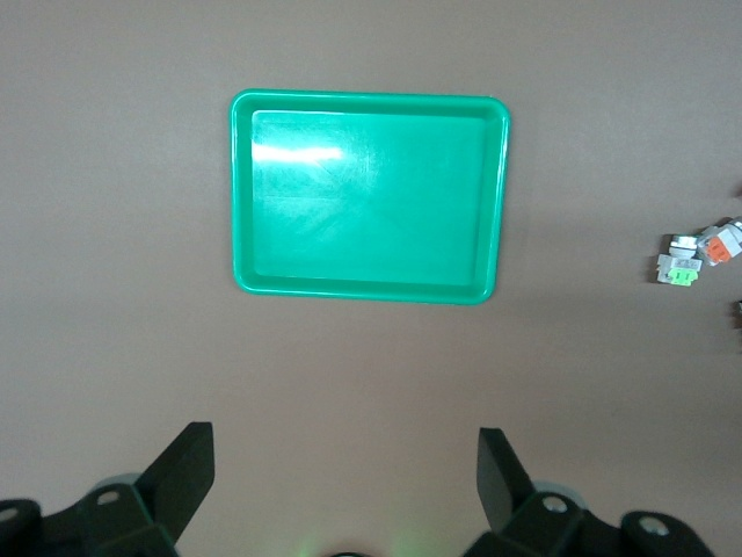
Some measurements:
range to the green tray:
578 millimeters
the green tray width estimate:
336 millimeters
